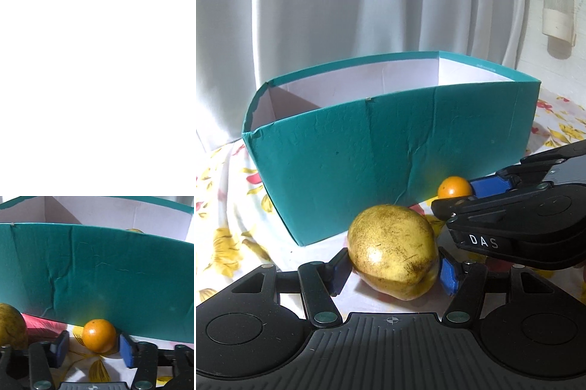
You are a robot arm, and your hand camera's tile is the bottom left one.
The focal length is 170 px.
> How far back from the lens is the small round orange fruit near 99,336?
14.1 cm
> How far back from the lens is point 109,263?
11.8 cm
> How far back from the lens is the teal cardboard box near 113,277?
12.5 cm
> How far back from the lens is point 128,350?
10.2 cm
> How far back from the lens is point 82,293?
14.2 cm
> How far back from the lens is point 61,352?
10.1 cm
